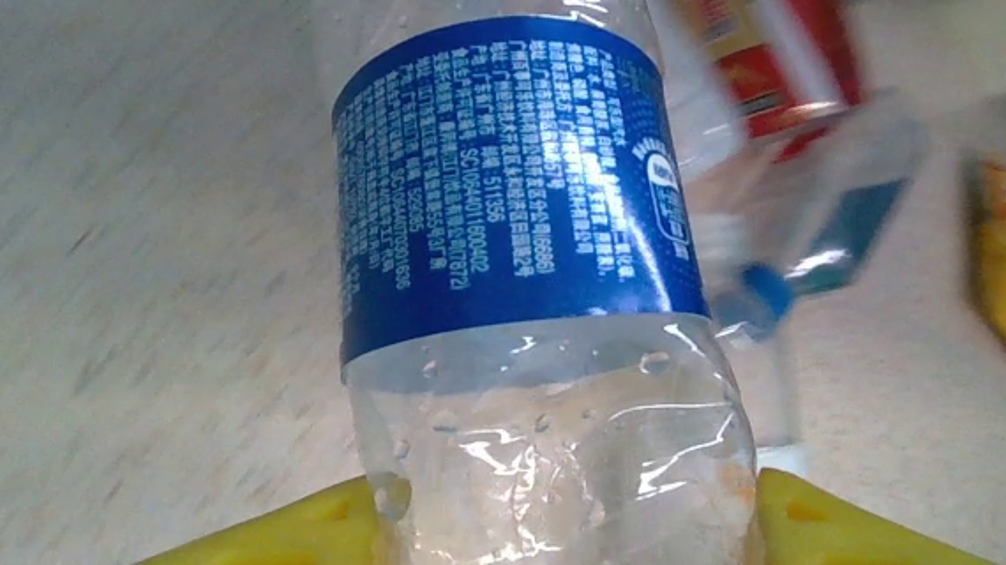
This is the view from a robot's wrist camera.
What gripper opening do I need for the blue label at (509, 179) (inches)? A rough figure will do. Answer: 2 inches, roughly.
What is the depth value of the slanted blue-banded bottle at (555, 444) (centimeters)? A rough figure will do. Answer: Roughly 8 centimeters.
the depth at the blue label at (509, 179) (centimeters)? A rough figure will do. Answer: About 8 centimeters from the camera.
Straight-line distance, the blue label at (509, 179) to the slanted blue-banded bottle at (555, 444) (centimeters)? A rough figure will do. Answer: My estimate is 3 centimeters.
